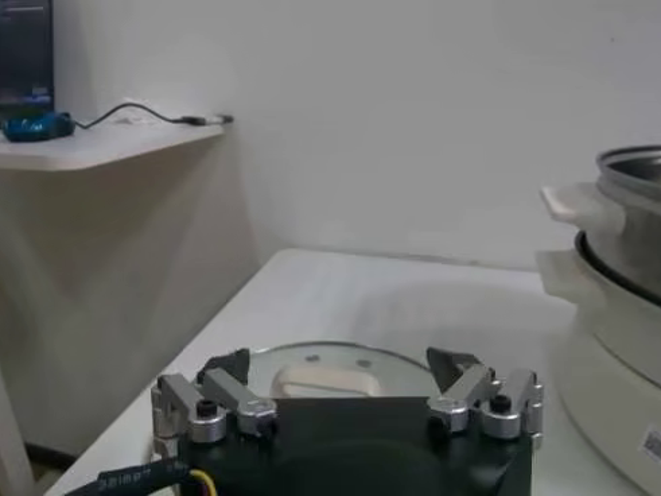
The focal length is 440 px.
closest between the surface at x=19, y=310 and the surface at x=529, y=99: The surface at x=529, y=99
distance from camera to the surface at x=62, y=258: 958 mm
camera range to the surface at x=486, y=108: 638 mm
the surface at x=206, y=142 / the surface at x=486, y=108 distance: 461 mm
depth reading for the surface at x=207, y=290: 879 mm
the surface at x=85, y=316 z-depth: 999 mm
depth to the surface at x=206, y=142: 773 mm
